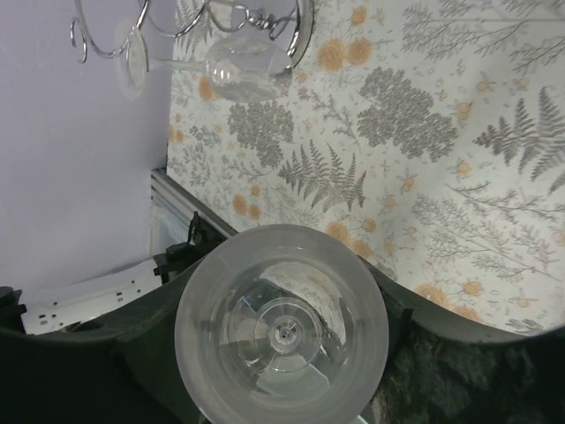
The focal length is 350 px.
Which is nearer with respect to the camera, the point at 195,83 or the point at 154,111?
the point at 195,83

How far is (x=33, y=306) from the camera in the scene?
49.0 cm

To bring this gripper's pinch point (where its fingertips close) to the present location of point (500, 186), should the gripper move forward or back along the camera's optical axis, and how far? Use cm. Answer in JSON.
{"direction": "forward", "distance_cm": 19.1}

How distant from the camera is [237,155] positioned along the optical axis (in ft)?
1.994

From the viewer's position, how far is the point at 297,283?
113 mm

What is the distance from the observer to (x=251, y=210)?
61.6cm

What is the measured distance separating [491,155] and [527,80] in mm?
71

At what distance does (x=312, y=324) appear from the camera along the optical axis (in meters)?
0.113

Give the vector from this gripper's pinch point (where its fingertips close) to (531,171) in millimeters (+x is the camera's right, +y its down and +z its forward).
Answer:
(230, -60, 170)

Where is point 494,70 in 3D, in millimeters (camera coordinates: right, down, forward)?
(196, -137, 320)

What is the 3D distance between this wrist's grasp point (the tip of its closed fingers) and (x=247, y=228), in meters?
0.489

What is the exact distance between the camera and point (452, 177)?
0.369 metres

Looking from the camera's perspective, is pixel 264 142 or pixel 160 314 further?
pixel 264 142

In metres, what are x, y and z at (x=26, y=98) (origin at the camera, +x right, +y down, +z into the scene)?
(-0.458, -0.207, 0.602)

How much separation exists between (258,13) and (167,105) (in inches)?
15.82

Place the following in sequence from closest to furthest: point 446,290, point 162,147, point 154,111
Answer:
1. point 446,290
2. point 154,111
3. point 162,147

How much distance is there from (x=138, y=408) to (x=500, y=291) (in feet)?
1.283

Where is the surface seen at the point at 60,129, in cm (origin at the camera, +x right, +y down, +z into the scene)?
(-43.7, -16.8, 66.4)

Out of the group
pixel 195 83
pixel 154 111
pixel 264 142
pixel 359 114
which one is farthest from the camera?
pixel 154 111

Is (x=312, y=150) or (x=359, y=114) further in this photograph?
(x=312, y=150)

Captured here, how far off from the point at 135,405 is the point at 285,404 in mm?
44

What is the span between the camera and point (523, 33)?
301mm

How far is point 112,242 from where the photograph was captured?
0.875 m

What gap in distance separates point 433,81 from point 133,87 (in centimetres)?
30.1

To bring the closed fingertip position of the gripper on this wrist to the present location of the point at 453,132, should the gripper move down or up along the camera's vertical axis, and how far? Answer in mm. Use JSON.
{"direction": "up", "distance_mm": 105}

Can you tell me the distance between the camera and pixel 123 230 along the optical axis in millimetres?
877
